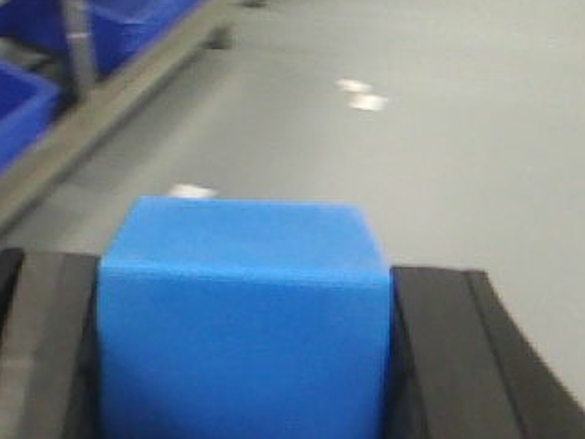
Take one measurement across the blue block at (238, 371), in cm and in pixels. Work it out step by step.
Real size ≈ 3.3 cm
Edges: (102, 364), (385, 379)
Size in the image = sqrt((385 - 102)^2 + (379 - 364)^2) = 283 px
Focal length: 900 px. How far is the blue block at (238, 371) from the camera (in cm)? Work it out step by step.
Depth = focal length * real size / size in the image = 900 * 3.3 / 283 = 10.5 cm
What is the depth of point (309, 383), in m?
0.10
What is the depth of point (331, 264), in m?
0.10
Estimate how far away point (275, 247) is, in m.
0.11
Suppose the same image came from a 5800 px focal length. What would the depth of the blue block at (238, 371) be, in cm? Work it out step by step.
Depth = focal length * real size / size in the image = 5800 * 3.3 / 283 = 67.6 cm
